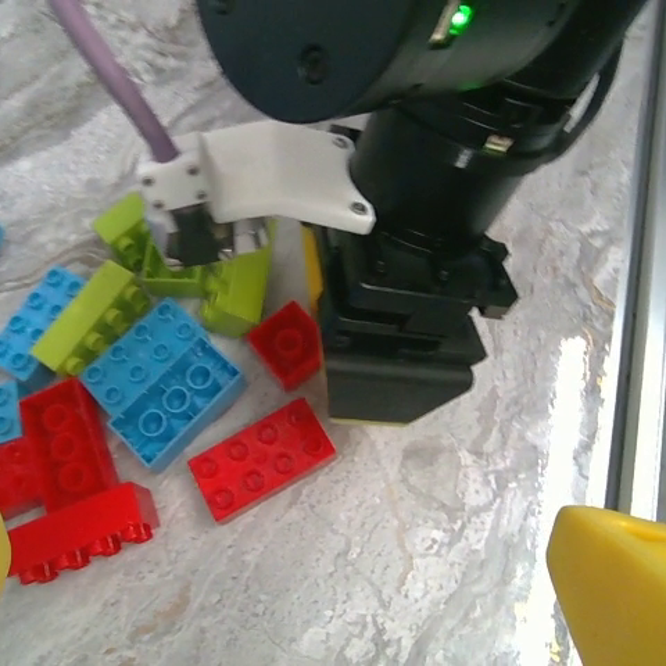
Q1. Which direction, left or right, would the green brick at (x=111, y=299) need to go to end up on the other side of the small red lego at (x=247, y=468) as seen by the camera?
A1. Right

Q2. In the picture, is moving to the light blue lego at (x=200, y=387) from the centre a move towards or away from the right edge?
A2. Away from

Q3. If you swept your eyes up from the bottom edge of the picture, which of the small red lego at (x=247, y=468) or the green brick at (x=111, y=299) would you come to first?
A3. The small red lego

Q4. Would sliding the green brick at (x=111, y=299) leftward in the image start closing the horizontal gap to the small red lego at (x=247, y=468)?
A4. No

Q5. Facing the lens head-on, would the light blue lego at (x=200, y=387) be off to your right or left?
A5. Right

